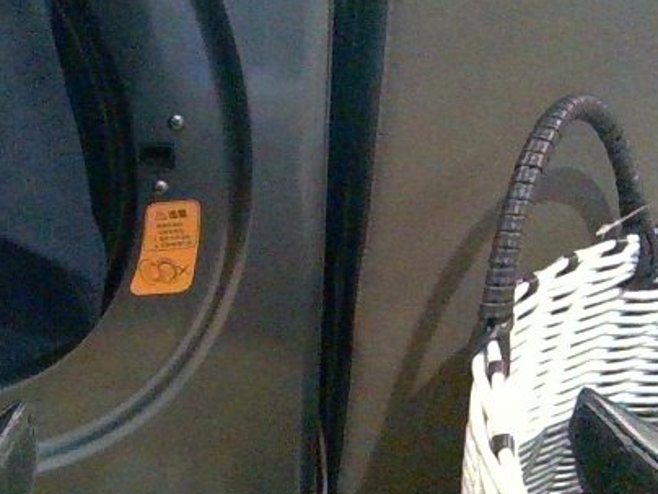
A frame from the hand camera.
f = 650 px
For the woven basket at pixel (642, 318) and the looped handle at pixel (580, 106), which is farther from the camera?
woven basket
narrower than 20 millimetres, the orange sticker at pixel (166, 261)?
nope
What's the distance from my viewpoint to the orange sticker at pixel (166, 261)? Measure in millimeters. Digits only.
376
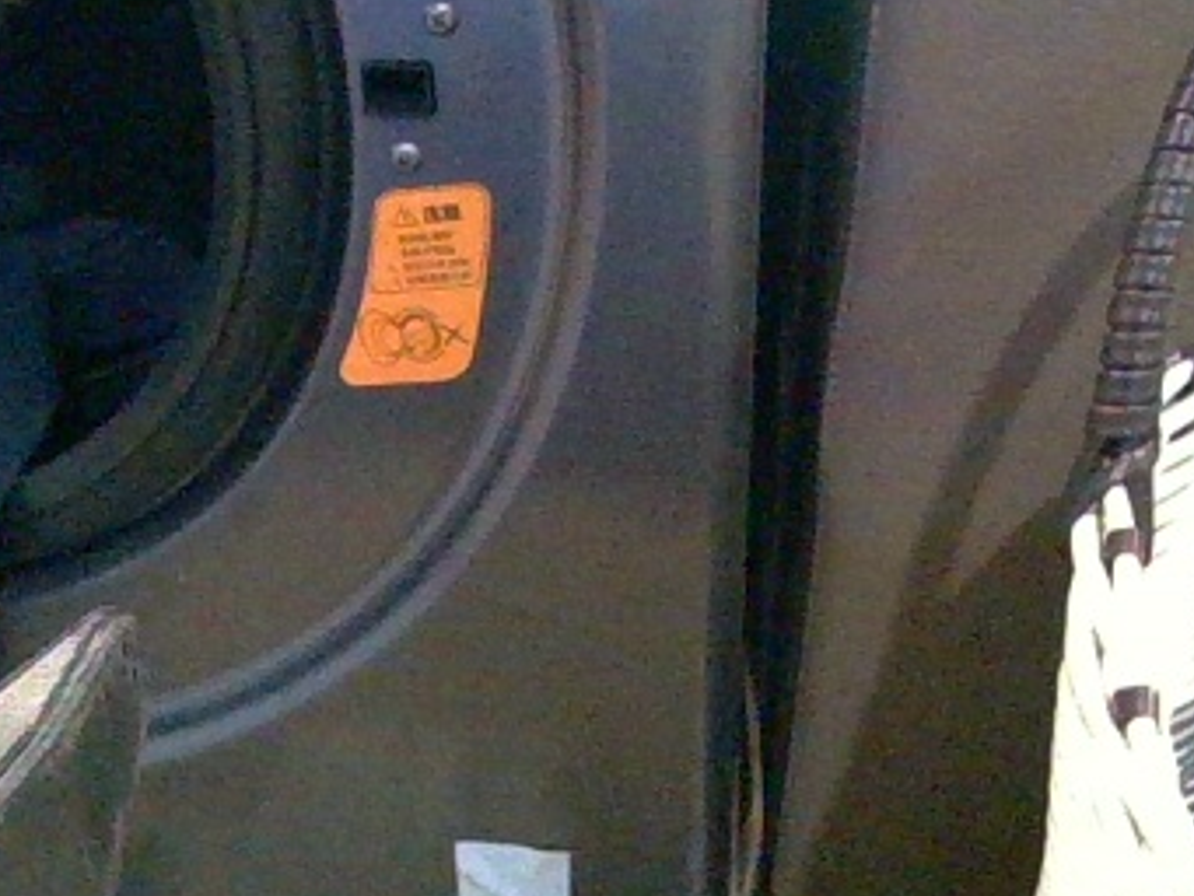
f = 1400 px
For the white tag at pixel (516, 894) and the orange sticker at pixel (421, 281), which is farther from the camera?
white tag
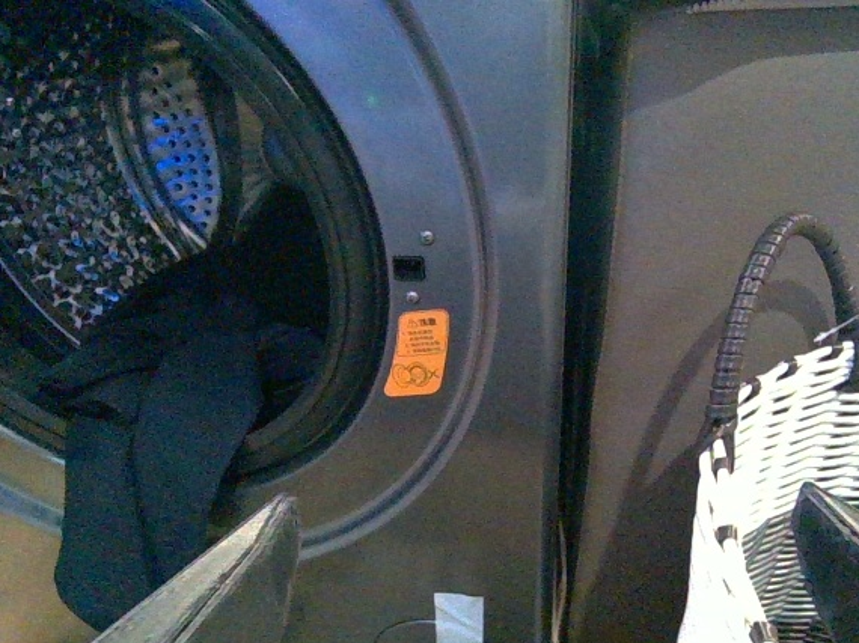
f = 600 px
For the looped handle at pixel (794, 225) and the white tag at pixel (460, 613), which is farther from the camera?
white tag
